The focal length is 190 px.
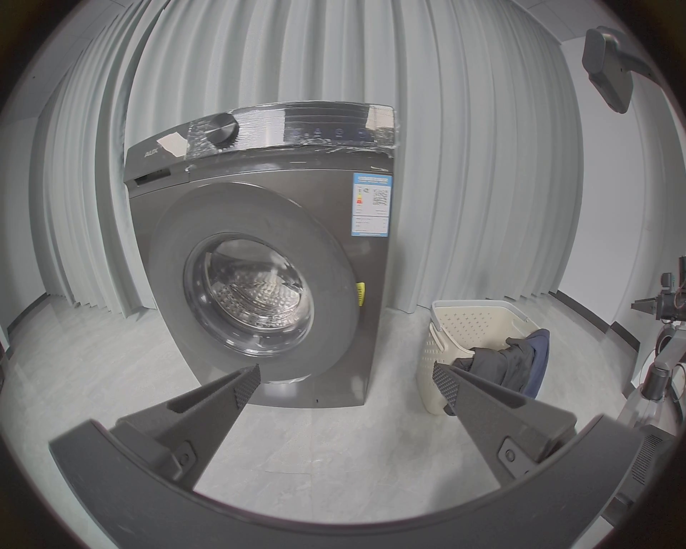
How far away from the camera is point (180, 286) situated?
33.4 centimetres

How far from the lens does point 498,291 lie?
115.6cm

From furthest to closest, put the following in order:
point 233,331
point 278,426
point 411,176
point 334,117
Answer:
point 411,176, point 278,426, point 233,331, point 334,117

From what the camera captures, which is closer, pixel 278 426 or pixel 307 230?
pixel 307 230

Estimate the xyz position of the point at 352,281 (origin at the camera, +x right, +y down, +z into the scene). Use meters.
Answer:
(0.017, 0.012, 0.318)

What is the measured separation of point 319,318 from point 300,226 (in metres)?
0.182

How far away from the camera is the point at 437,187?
81.8cm

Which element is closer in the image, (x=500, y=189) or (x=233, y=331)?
(x=233, y=331)

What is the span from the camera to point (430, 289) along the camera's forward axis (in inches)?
42.53

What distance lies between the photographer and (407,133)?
0.761 m

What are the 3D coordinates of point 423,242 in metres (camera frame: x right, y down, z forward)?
(0.422, -0.167, 0.914)

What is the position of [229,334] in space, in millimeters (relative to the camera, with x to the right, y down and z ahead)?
(-293, 156, 425)

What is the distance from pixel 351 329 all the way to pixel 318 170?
29.3 centimetres

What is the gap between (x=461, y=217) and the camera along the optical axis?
2.990ft

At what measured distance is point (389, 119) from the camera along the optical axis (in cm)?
24.8

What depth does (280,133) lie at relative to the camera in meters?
0.244

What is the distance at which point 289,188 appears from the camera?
287 mm

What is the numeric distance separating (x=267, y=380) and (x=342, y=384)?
21.4 cm

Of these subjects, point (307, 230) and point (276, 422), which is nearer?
point (307, 230)

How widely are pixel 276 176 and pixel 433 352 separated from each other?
0.627 meters

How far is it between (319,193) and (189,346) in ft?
1.624

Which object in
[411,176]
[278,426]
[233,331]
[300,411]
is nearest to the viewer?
[233,331]

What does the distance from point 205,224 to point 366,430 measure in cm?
71.5
